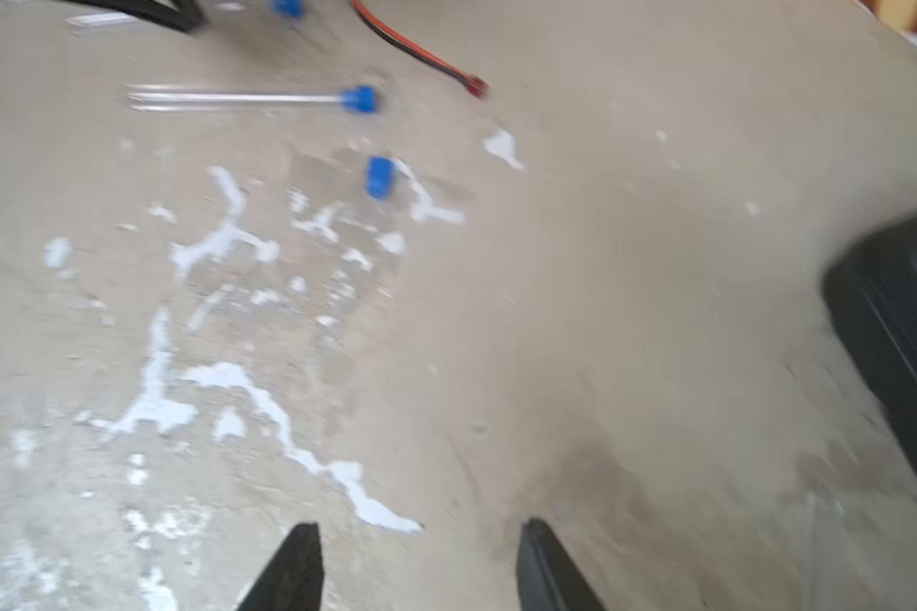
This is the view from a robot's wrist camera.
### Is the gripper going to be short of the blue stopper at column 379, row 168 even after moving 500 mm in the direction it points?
nope

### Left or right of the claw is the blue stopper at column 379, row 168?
left

